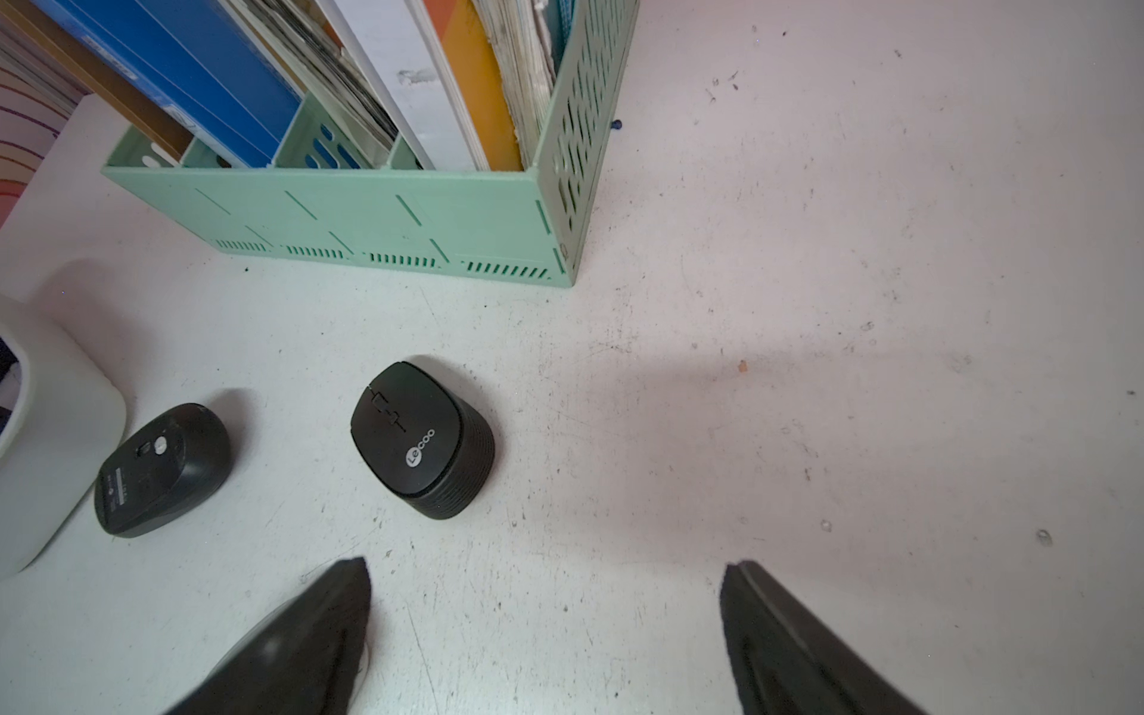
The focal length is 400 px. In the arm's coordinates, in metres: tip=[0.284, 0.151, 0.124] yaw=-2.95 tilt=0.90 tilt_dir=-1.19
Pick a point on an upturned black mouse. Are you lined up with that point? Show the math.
Upturned black mouse: at (162, 471)
Where the gripper would land if lowered straight down: (607, 566)
Error right in the image ≈ -0.271 m
Error up in the image ≈ 0.044 m
Image right, in the arm's axes = (cos(yaw), sin(yaw)) = (cos(-2.95), sin(-2.95)) = (-0.982, -0.190)
Image up, in the arm's axes = (-sin(yaw), cos(yaw)) = (0.190, -0.982)
Move = error right · image right + error up · image up = -0.271 · (-0.982, -0.190) + 0.044 · (0.190, -0.982) = (0.274, 0.008) m
Target = tip + move = (0.284, 0.151) + (0.274, 0.008) = (0.558, 0.159) m
Length of the move = √(0.274² + 0.008²) = 0.274 m
Lined up (within 0.02 m)? 0.274 ≥ 0.02, so no
